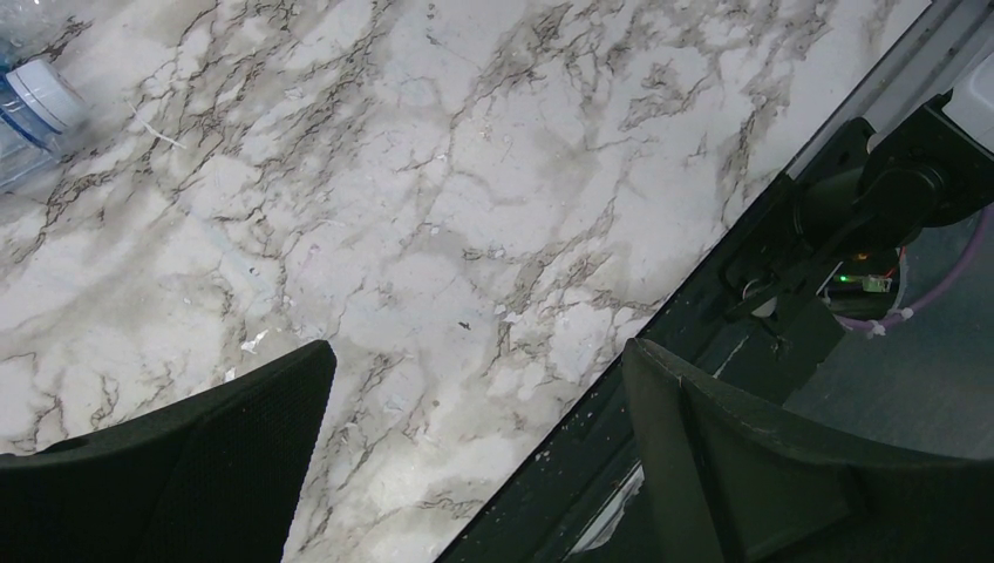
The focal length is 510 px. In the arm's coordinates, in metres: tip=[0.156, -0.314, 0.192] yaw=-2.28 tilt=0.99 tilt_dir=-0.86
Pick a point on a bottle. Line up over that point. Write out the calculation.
Bottle: at (42, 108)
Where the gripper would land: (422, 342)
Error right in the picture ≈ -0.194 m
Error up in the picture ≈ 0.117 m
Picture right, in the arm's axes = (cos(yaw), sin(yaw)) = (cos(-2.28), sin(-2.28)) = (-0.651, -0.759)
Picture up, in the arm's axes = (-sin(yaw), cos(yaw)) = (0.759, -0.651)
Move = error right * picture right + error up * picture up = -0.194 * (-0.651, -0.759) + 0.117 * (0.759, -0.651) = (0.215, 0.071) m
Goal = tip + move = (0.156, -0.314) + (0.215, 0.071) = (0.371, -0.243) m
Length of the move = sqrt(0.215^2 + 0.071^2) = 0.226 m
Lined up before the move (within 0.02 m)? 0.226 >= 0.02, so no
